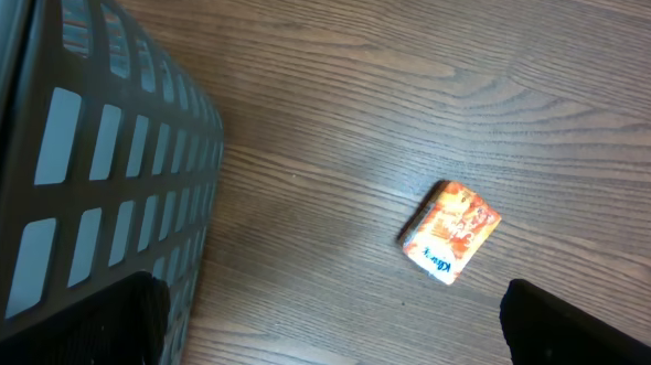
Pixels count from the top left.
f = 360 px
(1) By how much, and which way, is the black slotted basket seen at column 100, row 153 off to the side of the gripper?
A: 7.7 centimetres to the right B: 7.7 centimetres to the left
Solution: B
(2) By how much, and which way, is the orange pack seen at column 456, row 221 off to the side of the gripper?
A: 10.5 centimetres to the left B: 10.5 centimetres to the right
Solution: B
(3) Relative to the claw's center line in the wrist camera, how far up or down is the black slotted basket seen at column 100, row 153?
A: 2.4 centimetres up B: 2.4 centimetres down
Solution: A
(4) In gripper-forward terms, how far away is the black slotted basket seen at column 100, row 153 from the tips?
A: 3.9 centimetres B: 2.1 centimetres
Solution: A
(5) Tell me whether the jaws would still fall short of the orange pack seen at column 456, row 221 once pushed 8 centimetres along their axis.
A: Yes B: No
Solution: A
